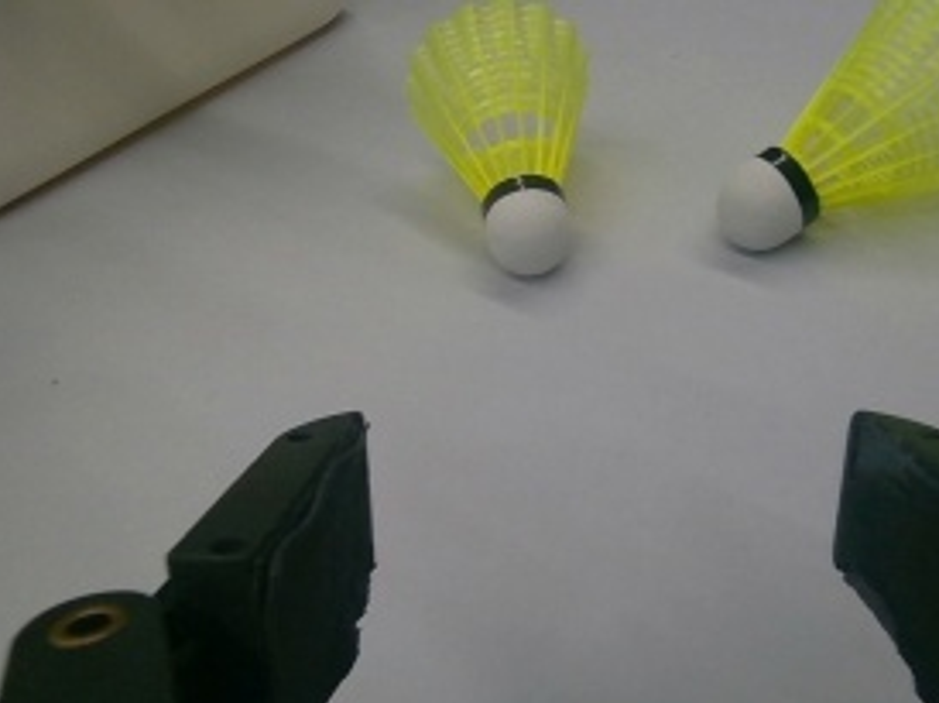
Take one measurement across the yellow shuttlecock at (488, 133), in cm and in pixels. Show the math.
Real span ~ 4.8 cm
Endpoints: (424, 127), (571, 143)
Span in pixels = sqrt((571 - 424)**2 + (143 - 127)**2) = 148 px
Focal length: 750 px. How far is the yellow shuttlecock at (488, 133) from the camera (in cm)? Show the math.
Distance = focal length * real span / span in pixels = 750 * 4.8 / 148 = 24.3 cm
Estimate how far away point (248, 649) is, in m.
0.068
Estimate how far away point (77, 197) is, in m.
0.303
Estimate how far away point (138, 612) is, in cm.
6.6
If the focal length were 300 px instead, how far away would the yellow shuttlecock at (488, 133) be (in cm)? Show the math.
Distance = focal length * real span / span in pixels = 300 * 4.8 / 148 = 9.7 cm
